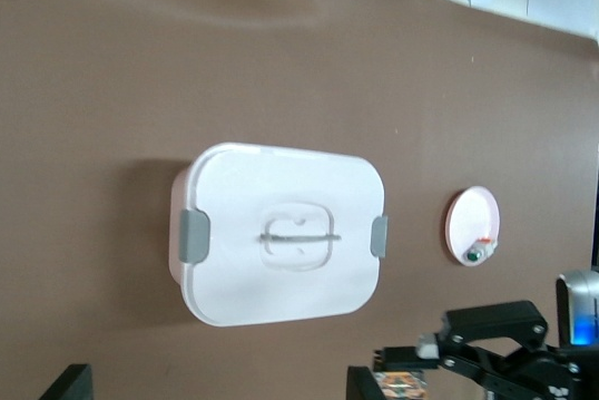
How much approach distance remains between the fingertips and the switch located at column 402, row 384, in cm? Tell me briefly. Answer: The switch located at column 402, row 384: 13.2 cm.
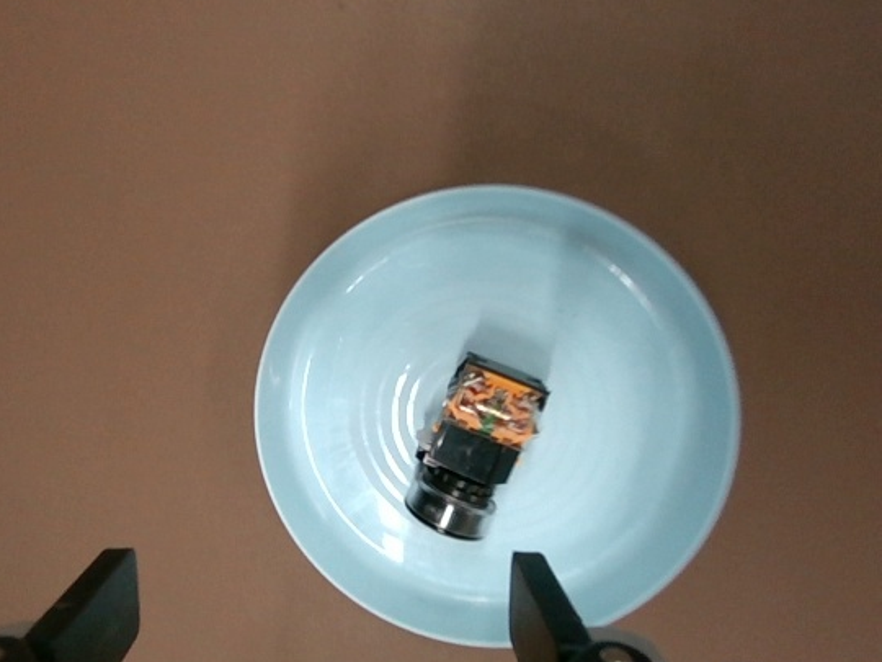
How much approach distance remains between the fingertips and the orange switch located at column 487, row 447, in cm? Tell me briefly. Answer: The orange switch located at column 487, row 447: 7.3 cm.
